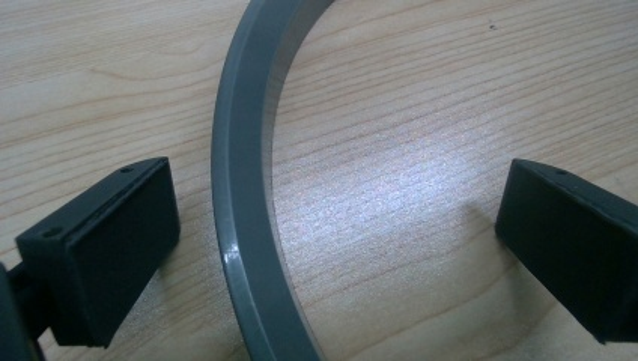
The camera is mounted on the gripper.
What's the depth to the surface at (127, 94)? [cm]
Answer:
Roughly 11.3 centimetres
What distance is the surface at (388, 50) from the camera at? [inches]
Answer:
Roughly 4.8 inches
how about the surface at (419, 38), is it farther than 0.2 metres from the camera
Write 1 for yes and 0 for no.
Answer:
0
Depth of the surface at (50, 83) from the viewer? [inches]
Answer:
Roughly 4.5 inches
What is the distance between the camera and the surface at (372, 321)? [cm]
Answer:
Roughly 8.7 centimetres
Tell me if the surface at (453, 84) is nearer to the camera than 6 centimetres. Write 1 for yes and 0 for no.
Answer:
0
